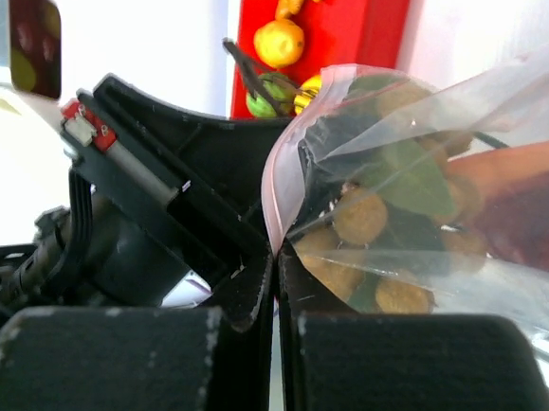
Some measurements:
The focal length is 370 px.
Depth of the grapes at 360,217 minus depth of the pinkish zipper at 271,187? It's 1.2 inches deeper.
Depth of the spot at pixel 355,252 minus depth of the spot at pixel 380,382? It's 5.8 inches deeper.
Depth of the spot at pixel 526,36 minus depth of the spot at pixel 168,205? It's 5.9 inches deeper.
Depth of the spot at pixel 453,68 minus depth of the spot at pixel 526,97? It's 2.1 inches deeper.
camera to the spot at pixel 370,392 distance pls 1.2 inches.
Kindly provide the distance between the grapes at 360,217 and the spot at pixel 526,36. My estimate is 10.0 inches.
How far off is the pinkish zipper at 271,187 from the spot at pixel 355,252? Around 2.2 inches, point to point.
